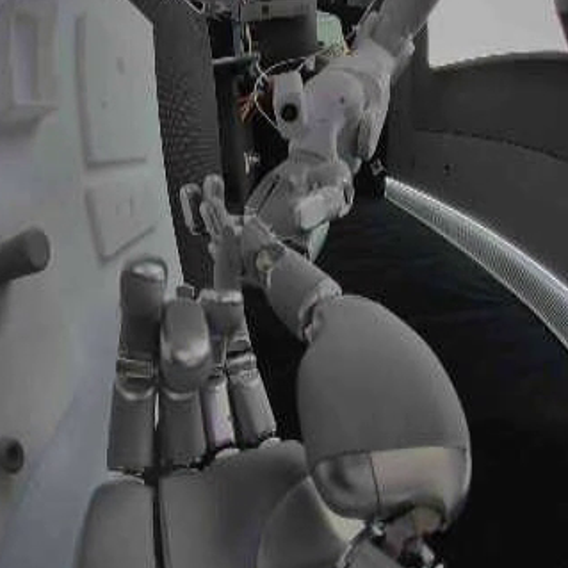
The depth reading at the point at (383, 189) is 3011 mm.
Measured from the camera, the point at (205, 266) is 508 mm away.
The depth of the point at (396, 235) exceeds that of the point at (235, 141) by 607 mm.
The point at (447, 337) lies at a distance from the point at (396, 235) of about 1120 mm.
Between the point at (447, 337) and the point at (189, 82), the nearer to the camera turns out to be the point at (189, 82).
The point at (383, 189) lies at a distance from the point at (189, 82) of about 3108 mm.
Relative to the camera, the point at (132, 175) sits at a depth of 218 mm.
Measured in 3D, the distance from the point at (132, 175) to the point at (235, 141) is 1364 mm.
